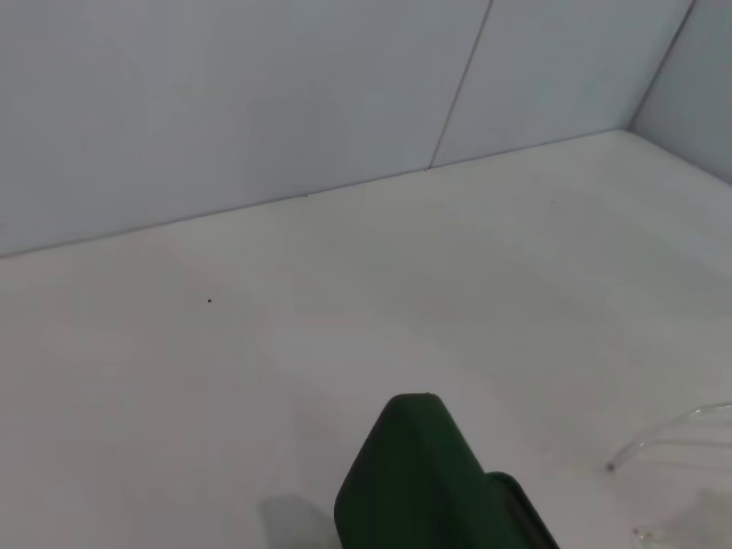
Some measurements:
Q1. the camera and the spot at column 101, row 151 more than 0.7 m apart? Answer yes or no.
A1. no

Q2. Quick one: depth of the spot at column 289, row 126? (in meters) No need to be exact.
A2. Its depth is about 0.46 m.

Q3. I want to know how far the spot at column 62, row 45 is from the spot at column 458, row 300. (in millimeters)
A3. They're about 272 mm apart.

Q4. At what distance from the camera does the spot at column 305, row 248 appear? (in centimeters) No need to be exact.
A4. I'd say 46 cm.

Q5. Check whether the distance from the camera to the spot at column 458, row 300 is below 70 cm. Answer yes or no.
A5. yes

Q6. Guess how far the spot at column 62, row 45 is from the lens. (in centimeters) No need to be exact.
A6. It's roughly 34 cm from the lens.

